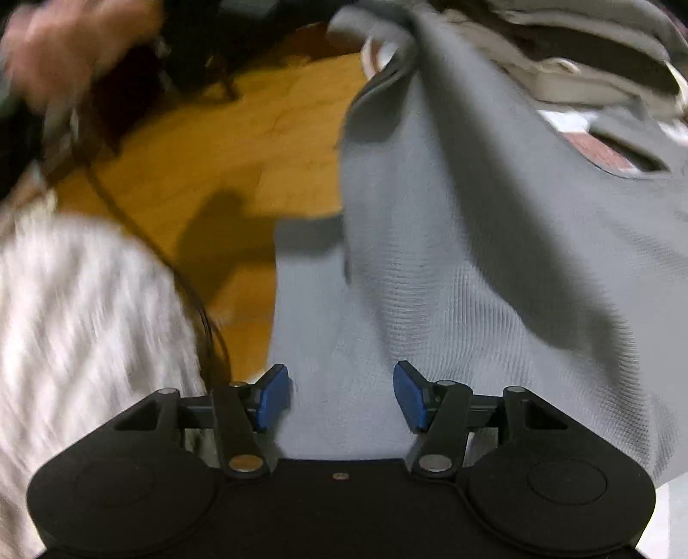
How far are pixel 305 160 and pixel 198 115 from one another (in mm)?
365

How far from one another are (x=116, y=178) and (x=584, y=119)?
30.66 inches

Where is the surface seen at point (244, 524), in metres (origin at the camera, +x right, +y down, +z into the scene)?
(-0.015, 0.036, 0.040)

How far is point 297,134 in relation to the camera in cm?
36.3

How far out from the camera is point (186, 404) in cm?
8.1

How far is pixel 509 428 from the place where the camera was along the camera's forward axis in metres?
0.065

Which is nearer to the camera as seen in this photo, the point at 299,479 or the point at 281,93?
the point at 299,479

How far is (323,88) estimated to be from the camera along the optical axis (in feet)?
1.399

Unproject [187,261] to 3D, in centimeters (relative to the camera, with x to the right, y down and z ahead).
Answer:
(-14.9, -3.4, 28.6)

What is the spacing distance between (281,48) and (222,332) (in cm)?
57.2

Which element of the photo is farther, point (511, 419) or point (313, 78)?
point (313, 78)

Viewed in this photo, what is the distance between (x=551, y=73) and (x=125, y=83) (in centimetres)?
95.3

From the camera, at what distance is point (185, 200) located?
0.348m

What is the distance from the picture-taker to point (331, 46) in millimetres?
478

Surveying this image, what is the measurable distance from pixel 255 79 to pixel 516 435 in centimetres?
71.5

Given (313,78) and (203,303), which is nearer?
(203,303)

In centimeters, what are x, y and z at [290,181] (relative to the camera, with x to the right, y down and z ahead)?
(-5.1, -11.9, 31.3)

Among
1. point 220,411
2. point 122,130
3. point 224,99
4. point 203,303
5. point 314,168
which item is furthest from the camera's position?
point 122,130

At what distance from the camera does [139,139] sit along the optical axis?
559 millimetres

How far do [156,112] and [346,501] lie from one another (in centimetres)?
93.4

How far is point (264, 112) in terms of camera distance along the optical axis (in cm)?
42.6

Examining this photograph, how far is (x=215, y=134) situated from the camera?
0.430 m

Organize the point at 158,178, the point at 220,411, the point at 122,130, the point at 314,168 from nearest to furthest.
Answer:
the point at 220,411 → the point at 314,168 → the point at 158,178 → the point at 122,130
